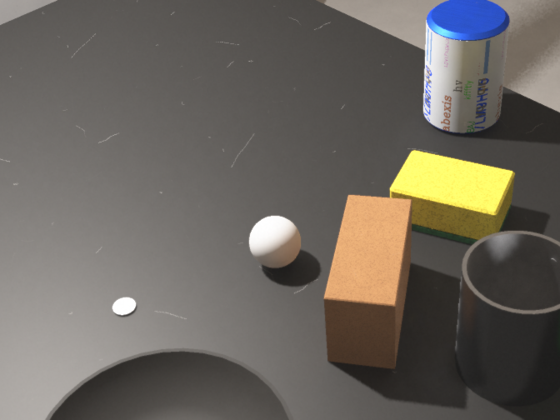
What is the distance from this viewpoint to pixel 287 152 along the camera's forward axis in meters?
0.879

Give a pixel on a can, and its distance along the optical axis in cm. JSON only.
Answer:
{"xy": [465, 65], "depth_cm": 82.5}

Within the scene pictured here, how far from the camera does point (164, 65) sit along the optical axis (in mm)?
1018

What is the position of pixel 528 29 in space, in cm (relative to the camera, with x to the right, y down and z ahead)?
(68.2, -49.5, 251.6)

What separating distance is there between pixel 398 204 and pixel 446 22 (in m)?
0.213

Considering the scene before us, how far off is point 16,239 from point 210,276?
0.619ft

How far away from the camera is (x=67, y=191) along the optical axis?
2.820 ft

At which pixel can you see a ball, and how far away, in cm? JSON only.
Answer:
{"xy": [275, 242], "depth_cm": 73.1}

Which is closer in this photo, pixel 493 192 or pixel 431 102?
pixel 493 192

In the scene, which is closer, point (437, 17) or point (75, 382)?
point (75, 382)

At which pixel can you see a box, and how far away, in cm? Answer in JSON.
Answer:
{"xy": [368, 282], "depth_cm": 64.5}

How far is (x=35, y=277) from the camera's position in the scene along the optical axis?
773mm

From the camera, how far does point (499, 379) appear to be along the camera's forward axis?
62.5 cm

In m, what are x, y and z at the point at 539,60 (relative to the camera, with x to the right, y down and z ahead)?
(0.677, -0.390, 2.395)

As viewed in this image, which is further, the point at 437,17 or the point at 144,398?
the point at 437,17

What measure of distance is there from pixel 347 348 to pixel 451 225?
0.158m

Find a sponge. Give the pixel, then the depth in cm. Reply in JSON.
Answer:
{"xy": [454, 196], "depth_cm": 75.1}

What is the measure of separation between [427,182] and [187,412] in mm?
280

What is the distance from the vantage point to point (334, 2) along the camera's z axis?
2.719 m

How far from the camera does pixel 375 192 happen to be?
0.824m

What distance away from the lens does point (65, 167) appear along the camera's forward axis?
0.888 metres
